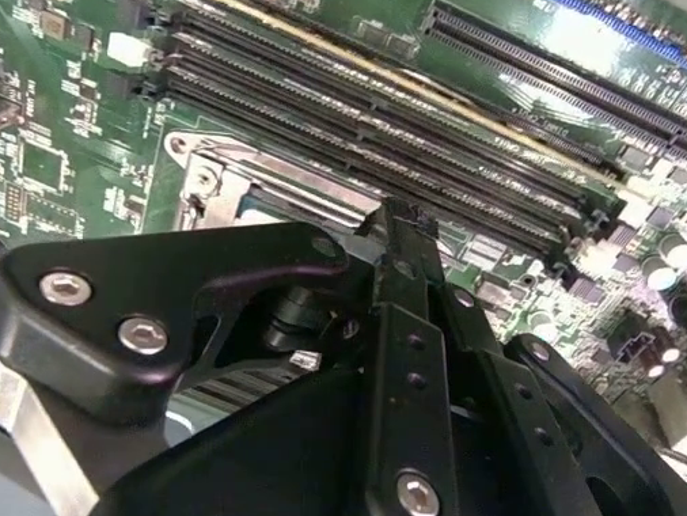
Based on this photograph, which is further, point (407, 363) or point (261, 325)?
point (261, 325)

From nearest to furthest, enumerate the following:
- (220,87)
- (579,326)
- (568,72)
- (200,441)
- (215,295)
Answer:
(200,441) < (215,295) < (568,72) < (220,87) < (579,326)

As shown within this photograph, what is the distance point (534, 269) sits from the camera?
7.13 inches

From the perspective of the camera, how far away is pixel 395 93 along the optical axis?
0.515 ft

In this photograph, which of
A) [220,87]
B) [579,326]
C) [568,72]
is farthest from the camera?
[579,326]

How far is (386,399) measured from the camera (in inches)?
2.94

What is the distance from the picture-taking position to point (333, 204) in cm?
17.8

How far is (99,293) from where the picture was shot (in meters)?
0.073

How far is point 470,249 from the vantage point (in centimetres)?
18.1

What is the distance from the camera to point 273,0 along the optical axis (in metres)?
0.151

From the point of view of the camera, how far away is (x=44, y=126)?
0.603ft

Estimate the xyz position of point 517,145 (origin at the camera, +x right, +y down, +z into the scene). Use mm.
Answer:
(52, -33, 160)

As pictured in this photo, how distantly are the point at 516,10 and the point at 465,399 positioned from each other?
105 millimetres

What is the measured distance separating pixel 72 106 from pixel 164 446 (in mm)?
146

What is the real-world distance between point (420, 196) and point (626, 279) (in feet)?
0.248

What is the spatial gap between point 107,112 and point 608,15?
0.151 metres

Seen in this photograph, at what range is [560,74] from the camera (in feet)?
0.461

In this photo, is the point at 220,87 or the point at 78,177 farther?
the point at 78,177

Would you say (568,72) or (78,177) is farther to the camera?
(78,177)

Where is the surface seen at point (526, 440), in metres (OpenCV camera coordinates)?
(0.027, 0.027, 0.079)

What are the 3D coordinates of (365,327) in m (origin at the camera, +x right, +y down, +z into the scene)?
(0.004, 0.013, 0.098)

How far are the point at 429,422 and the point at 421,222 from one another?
3.26 inches

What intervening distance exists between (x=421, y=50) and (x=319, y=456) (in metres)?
0.120
